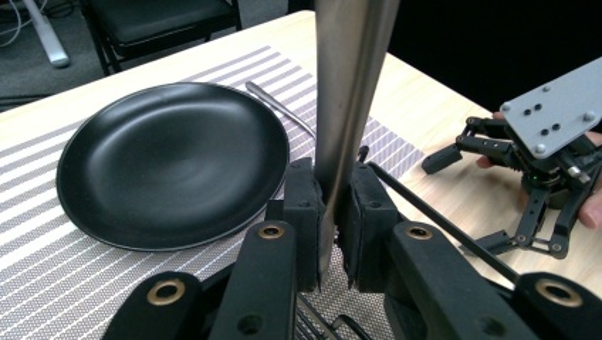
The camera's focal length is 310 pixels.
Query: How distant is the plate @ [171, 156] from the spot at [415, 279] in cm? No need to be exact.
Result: 30
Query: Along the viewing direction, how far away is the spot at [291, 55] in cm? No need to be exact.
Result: 46
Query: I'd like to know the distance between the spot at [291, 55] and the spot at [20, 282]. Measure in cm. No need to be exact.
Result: 40
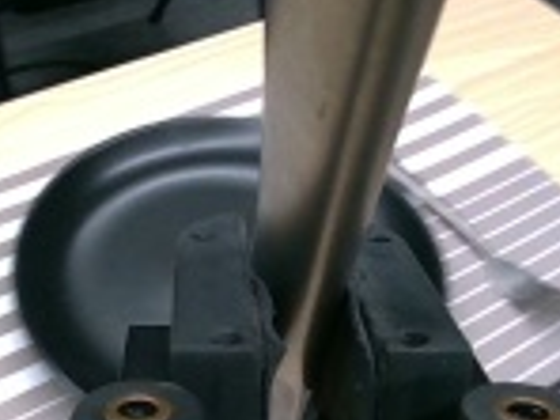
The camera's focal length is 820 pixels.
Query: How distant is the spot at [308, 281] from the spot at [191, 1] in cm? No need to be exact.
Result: 170
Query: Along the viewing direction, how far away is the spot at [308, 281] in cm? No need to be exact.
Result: 9
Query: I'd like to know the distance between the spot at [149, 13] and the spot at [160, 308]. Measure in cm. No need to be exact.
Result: 136
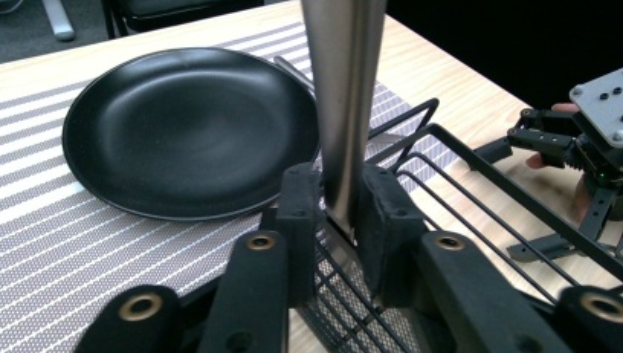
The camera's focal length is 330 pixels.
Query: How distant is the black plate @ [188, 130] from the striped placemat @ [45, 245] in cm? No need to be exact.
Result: 14
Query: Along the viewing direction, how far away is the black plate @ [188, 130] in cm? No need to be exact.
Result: 30
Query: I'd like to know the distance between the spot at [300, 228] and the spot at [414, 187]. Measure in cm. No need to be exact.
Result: 25
